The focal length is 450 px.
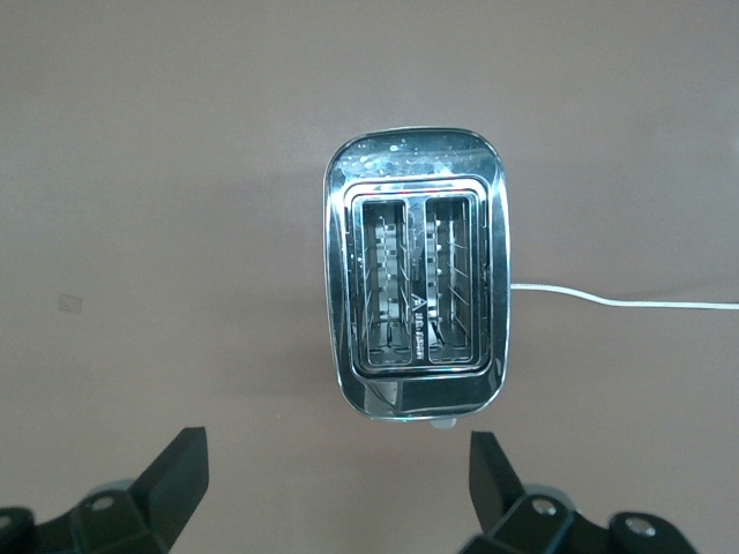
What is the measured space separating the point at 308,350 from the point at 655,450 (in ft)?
1.552

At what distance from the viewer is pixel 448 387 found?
1.273 feet

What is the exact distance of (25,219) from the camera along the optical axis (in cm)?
55.6

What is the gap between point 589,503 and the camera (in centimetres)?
59.3

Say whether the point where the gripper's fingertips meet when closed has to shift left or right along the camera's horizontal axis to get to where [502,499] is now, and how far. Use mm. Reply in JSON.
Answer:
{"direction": "right", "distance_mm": 44}

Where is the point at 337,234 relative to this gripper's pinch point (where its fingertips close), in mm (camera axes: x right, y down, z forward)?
(-18, -96, 207)

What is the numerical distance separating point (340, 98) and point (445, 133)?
0.719 ft

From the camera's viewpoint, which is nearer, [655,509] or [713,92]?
[713,92]

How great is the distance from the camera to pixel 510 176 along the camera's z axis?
54.1 cm

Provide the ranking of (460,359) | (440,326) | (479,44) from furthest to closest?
(479,44) → (440,326) → (460,359)

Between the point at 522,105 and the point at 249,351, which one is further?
the point at 249,351

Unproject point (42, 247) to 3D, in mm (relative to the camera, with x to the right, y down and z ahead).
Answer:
(-418, -40, 560)

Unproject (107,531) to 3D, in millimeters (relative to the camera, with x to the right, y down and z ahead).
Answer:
(-58, 55, 97)

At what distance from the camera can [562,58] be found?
523mm

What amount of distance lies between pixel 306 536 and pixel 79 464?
0.322 meters

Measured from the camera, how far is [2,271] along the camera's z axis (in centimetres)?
56.4

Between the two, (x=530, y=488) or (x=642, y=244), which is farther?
(x=530, y=488)

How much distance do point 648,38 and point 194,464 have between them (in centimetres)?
63.4

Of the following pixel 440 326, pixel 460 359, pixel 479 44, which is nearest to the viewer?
pixel 460 359

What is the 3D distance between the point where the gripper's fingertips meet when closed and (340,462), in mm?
467

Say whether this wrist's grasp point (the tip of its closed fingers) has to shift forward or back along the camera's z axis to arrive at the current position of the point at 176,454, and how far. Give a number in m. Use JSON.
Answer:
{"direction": "back", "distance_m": 0.033}

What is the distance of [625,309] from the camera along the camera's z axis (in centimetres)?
55.9

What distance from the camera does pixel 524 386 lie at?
1.884ft

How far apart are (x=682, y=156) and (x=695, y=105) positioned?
6.0 cm

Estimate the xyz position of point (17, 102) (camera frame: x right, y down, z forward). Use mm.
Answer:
(-432, -215, 540)

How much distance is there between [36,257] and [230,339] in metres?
0.266

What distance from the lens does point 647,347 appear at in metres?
0.565
